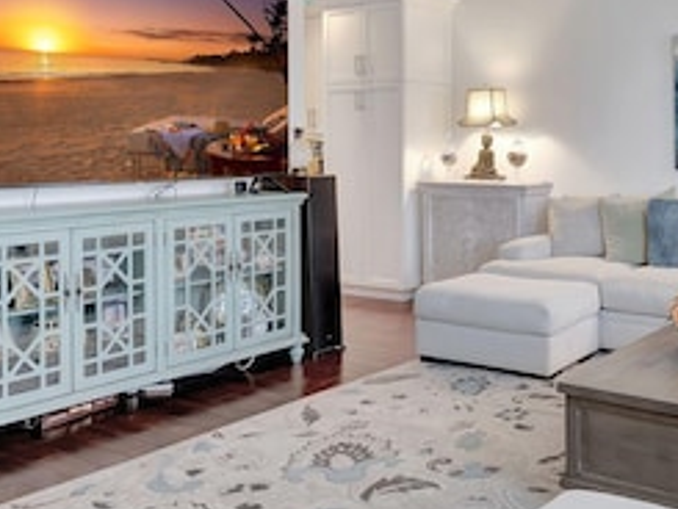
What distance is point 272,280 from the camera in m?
4.92

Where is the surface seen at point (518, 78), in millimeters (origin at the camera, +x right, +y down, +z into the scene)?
(1408, -1383, 6272)

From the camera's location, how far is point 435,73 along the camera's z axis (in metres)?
6.54

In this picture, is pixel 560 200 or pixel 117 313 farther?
pixel 560 200

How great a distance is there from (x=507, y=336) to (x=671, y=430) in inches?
68.7

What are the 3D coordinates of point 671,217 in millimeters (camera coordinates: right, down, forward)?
(2048, -216, 4805)

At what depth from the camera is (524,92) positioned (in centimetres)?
625

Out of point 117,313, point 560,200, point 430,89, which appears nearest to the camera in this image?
point 117,313

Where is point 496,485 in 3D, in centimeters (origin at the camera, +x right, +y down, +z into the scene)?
(58, 82, 301)

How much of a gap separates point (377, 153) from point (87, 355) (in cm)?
302

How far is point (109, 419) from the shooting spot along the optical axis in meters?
4.25

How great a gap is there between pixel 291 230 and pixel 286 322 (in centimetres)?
52

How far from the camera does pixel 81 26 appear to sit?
4.26 metres

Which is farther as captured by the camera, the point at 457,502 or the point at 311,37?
the point at 311,37

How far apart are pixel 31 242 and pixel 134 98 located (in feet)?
3.13

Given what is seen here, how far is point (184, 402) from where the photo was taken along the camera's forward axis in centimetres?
440

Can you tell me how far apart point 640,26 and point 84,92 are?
3625mm

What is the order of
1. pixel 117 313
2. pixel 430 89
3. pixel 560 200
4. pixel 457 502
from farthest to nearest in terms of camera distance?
pixel 430 89 > pixel 560 200 > pixel 117 313 > pixel 457 502

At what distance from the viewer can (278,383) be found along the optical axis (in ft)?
15.1

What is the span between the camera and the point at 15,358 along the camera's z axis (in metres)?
3.95

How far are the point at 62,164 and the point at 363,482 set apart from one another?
7.15 ft

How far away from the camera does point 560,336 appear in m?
4.20

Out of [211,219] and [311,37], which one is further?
[311,37]
